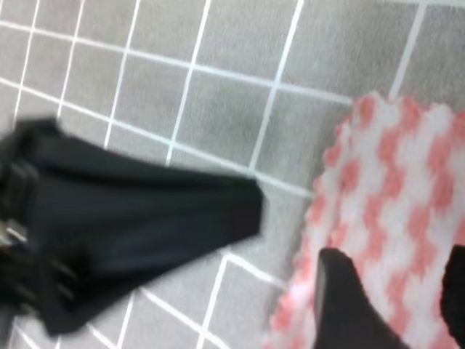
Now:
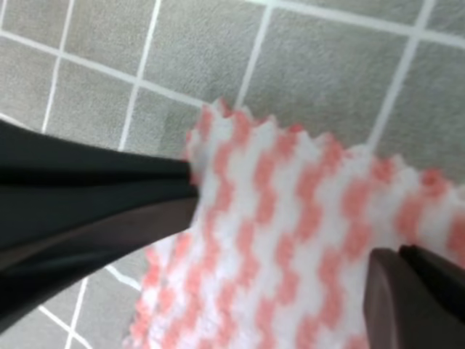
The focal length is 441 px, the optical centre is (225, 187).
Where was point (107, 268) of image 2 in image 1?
[242, 266]
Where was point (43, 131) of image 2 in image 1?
[172, 139]
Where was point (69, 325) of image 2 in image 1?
[201, 325]
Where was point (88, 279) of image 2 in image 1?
[222, 277]
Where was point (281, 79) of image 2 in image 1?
[440, 70]
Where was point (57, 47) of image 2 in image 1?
[188, 60]
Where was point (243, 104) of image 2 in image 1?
[398, 97]
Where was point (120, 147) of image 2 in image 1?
[255, 150]
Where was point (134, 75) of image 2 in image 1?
[272, 79]
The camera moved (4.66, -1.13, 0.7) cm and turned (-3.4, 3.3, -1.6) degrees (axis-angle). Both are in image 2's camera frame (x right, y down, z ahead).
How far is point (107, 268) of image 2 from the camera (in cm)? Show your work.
Match in image 1: (242, 266)
Lens distortion: small
With the camera's turn undone = (242, 266) rotated by (3.4, -3.3, 1.6) degrees = (215, 239)
Shift in x = 215 − 107 = 108 px
Pixels from centre = 215 − 225 = -10 px
Depth = (focal length × move right − pixels from centre × move ahead) ÷ shift = (441 × 4.66 − (-10) × 0.7) ÷ 108 = (2055.06 − (-7)) ÷ 108 = 2062.06 ÷ 108 = 19.1 cm
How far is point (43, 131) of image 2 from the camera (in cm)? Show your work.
Match in image 1: (172, 139)
Lens distortion: small
With the camera's turn undone = (172, 139) rotated by (3.4, -3.3, 1.6) degrees = (147, 110)
Shift in x = 147 − 43 = 104 px
Pixels from centre = 147 − 225 = -78 px
Depth = (focal length × move right − pixels from centre × move ahead) ÷ shift = (441 × 4.66 − (-78) × 0.7) ÷ 104 = (2055.06 − (-54.6)) ÷ 104 = 2109.66 ÷ 104 = 20.3 cm
